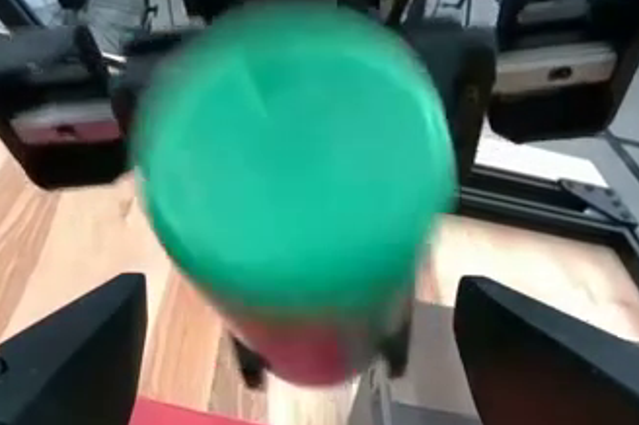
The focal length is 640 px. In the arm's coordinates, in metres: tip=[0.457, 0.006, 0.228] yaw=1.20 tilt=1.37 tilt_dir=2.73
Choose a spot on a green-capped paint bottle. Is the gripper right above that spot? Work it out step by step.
Green-capped paint bottle: pixel (293, 139)
Spot straight below the gripper: below the picture
Error right in the picture: about -0.014 m
Error up in the picture: about -0.027 m (as if seen from straight overhead; perspective puts the point's pixel above the landing spot)
Picture right, in the arm's axes = (cos(yaw), sin(yaw)) = (cos(1.20), sin(1.20)) = (0.362, 0.932)
Picture up, in the arm's axes = (-sin(yaw), cos(yaw)) = (-0.932, 0.362)
Move = error right * picture right + error up * picture up = -0.014 * (0.362, 0.932) + (-0.027) * (-0.932, 0.362) = (0.020, -0.023) m
Goal = tip + move = (0.457, 0.006) + (0.020, -0.023) = (0.477, -0.017) m
Distance to move = sqrt(0.020^2 + (-0.023)^2) = 0.030 m
Lined up (within 0.02 m)? 0.030 >= 0.02, so no
